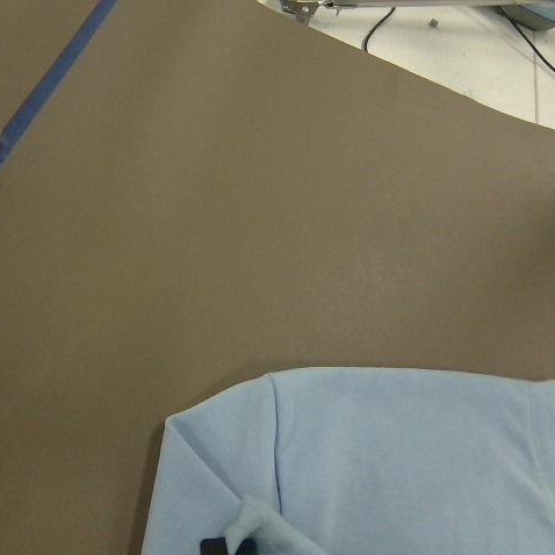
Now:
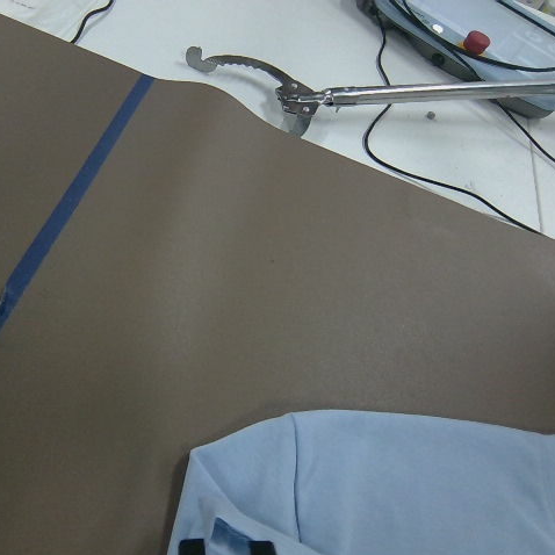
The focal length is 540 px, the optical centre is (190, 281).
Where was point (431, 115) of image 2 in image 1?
[433, 23]
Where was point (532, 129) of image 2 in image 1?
[537, 41]
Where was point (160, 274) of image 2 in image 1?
[149, 134]
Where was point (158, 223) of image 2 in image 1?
[148, 88]
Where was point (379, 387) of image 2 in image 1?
[356, 244]
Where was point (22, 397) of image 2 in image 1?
[16, 231]
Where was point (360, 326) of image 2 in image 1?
[342, 192]
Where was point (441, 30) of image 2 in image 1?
out of view
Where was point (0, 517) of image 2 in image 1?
out of view
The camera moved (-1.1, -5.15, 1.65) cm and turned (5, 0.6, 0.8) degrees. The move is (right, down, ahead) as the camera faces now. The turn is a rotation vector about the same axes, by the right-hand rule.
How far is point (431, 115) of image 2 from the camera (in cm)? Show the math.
Same point in image 1: (433, 23)
Lens distortion: small
Corrected for the turn = (433, 23) rotated by (-5, -0.6, -0.8) degrees = (414, 77)
Shift in y = 77 - 115 = -38 px
Pixels from centre = 77 - 281 = -204 px
Depth = (focal length * move down - pixels from centre * move ahead) / shift = (540 * (-5.15) - (-204) * 1.65) / (-38) = (-2781 - (-336.6)) / (-38) = -2444.4 / (-38) = 64.3 cm
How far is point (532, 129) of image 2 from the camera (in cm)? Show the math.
Same point in image 1: (537, 41)
Lens distortion: small
Corrected for the turn = (537, 41) rotated by (-5, -0.6, -0.8) degrees = (515, 92)
Shift in y = 92 - 129 = -37 px
Pixels from centre = 92 - 281 = -189 px
Depth = (focal length * move down - pixels from centre * move ahead) / shift = (540 * (-5.15) - (-189) * 1.65) / (-37) = (-2781 - (-311.85)) / (-37) = -2469.15 / (-37) = 66.7 cm
